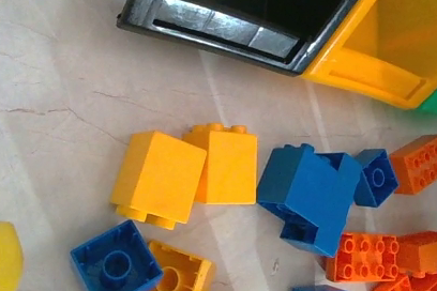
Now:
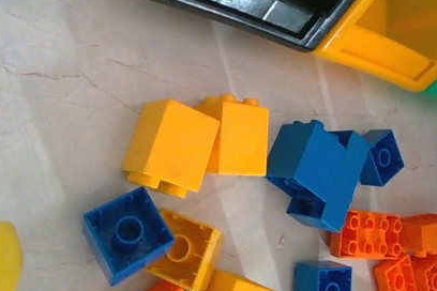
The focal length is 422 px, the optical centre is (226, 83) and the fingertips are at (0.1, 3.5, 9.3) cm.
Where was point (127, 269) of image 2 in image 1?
out of view
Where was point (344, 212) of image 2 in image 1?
[338, 235]
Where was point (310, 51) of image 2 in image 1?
[298, 75]
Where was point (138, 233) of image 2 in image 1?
[126, 268]
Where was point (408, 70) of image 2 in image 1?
[399, 89]
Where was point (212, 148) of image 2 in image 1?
[200, 177]
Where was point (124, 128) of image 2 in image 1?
[112, 160]
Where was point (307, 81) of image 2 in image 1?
[299, 104]
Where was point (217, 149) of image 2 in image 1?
[205, 178]
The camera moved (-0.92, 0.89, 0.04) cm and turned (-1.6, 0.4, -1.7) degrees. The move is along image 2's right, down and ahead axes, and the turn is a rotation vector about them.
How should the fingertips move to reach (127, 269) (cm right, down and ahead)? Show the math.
Same point in image 1: out of view, so can't triangulate
Depth: about 18.3 cm
Right of the camera = (x - centre x) * depth / focal length = (127 - 226) * 18.3 / 422 = -4.3 cm
Down from the camera = (y - centre y) * depth / focal length = (269 - 83) * 18.3 / 422 = 8.1 cm
Offset = (right, down, depth) - fingertips = (-4.3, 8.1, 18.3) - (0.1, 3.5, 9.3) = (-4.4, 4.6, 9.0) cm
Between the fingers? no
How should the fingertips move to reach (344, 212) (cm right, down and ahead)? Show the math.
Same point in image 1: (338, 235)
Lens distortion: small
Corrected for the turn = (338, 235) rotated by (1.6, -0.4, 1.7) degrees = (329, 225)
Shift in x = 329 - 344 = -15 px
Pixels from centre = 329 - 226 = 103 px
Depth = (focal length * move right - pixels from centre * move ahead) / shift = (422 * (-0.92) - 103 * 0.04) / (-15) = (-388.24 - 4.12) / (-15) = -392.36 / (-15) = 26.2 cm
Right of the camera = (x - centre x) * depth / focal length = (344 - 226) * 26.2 / 422 = 7.3 cm
Down from the camera = (y - centre y) * depth / focal length = (212 - 83) * 26.2 / 422 = 8.0 cm
Offset = (right, down, depth) - fingertips = (7.3, 8.0, 26.2) - (0.1, 3.5, 9.3) = (7.2, 4.5, 16.9) cm
Between the fingers? no
